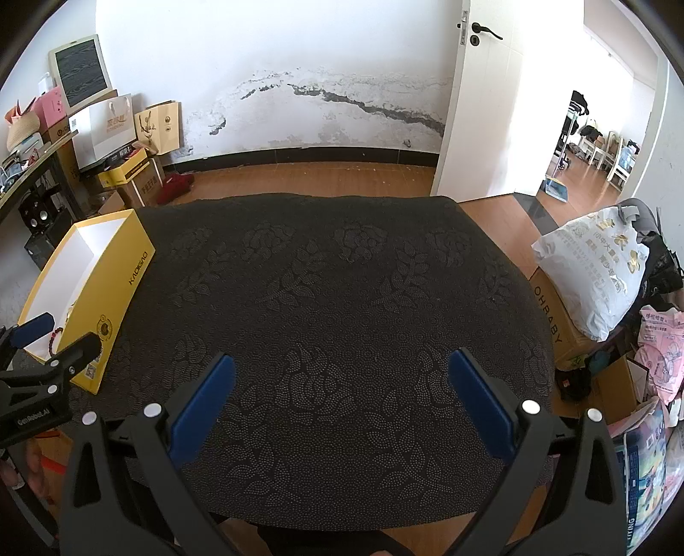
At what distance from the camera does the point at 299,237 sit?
1.470ft

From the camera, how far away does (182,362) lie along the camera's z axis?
0.971 ft

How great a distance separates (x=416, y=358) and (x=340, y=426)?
127 mm

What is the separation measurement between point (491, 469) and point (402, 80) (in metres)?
1.683

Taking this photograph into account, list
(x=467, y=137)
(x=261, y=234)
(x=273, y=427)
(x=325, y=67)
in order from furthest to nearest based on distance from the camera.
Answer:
(x=325, y=67), (x=467, y=137), (x=261, y=234), (x=273, y=427)

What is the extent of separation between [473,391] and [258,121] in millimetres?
1724

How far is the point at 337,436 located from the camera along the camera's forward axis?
251 millimetres

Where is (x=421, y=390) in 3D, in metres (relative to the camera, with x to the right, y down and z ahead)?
(0.094, 0.132, 0.285)

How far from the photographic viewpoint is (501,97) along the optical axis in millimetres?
852

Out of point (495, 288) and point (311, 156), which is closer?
point (495, 288)

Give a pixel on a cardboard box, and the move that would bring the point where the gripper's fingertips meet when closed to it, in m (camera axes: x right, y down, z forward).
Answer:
(556, 325), offset (0.701, 0.113, 0.514)

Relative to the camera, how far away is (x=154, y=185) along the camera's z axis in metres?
1.275

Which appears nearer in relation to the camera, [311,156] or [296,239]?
[296,239]

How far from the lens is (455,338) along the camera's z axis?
0.329 metres

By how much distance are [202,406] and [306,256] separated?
352 millimetres

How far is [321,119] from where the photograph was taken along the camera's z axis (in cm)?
136.6

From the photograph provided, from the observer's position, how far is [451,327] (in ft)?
1.118

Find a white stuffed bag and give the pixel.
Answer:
(594, 274)

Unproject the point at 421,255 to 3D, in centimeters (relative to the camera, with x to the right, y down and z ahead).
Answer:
(13.2, -4.2, 42.8)
